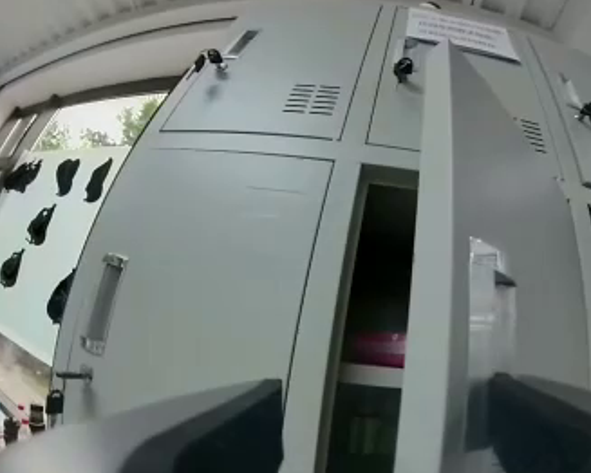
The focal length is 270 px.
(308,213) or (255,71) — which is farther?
(255,71)

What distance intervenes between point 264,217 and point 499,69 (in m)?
0.443

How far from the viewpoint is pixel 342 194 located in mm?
281

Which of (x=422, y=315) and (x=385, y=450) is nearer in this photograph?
(x=422, y=315)

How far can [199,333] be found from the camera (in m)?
0.255

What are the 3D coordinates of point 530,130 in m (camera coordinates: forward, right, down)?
(0.267, 0.306, -0.156)

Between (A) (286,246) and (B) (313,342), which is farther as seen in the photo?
(A) (286,246)

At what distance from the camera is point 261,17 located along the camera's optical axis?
0.503 m

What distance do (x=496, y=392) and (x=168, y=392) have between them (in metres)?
0.270

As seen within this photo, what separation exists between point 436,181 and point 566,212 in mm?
257

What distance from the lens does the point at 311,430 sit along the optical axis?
19.8 centimetres

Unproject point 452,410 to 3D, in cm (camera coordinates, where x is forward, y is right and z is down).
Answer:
(6.2, 4.3, 5.3)

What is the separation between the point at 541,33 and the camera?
88.0cm

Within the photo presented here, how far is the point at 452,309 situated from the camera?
2.86 inches

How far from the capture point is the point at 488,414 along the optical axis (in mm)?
67

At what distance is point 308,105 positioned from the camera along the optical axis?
350 mm

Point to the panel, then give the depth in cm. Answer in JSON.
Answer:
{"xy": [445, 241], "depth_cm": 8.2}

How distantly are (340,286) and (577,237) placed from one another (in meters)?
0.272
